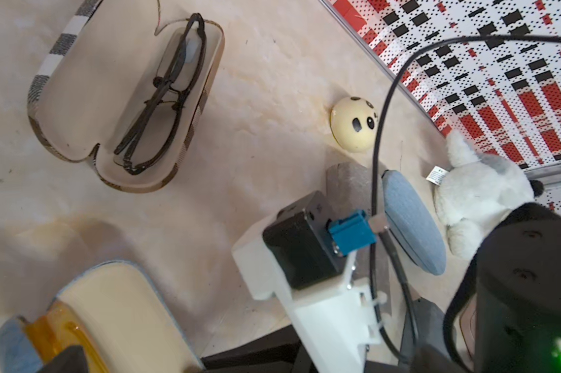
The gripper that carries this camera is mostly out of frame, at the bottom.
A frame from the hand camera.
[request] In this picture, the cream round toy is left of the gripper or right?
(A) left (B) right
[reply] B
[request] how much further forward from the gripper tips to the cream round toy
(A) 559mm (B) 1632mm (C) 956mm (D) 327mm
[reply] D
